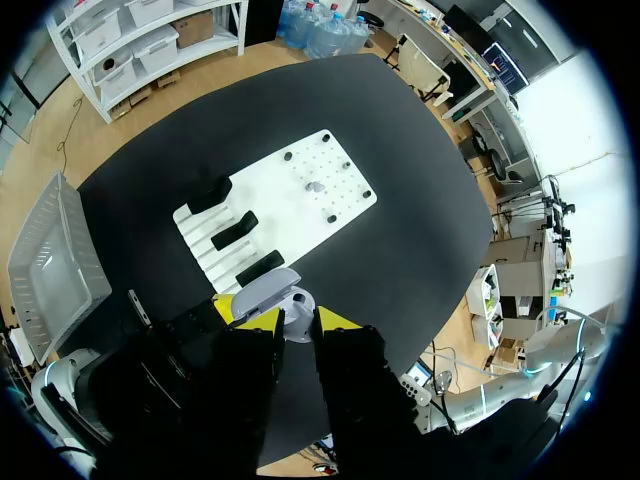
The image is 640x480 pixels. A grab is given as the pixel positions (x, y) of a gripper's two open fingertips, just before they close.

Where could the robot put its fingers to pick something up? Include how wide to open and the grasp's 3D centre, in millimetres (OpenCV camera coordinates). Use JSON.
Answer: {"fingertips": [[295, 186], [331, 195]], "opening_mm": 56, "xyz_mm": [10, -64, 316]}

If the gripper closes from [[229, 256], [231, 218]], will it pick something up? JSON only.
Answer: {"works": true}

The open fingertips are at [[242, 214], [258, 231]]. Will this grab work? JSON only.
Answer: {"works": true}

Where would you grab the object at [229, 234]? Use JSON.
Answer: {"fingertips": [[227, 220], [243, 246]]}

